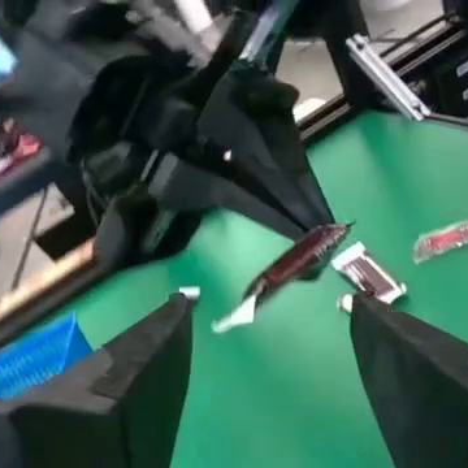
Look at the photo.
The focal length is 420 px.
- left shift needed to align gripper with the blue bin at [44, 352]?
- Yes.
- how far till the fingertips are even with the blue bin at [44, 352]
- ~0.279 m.
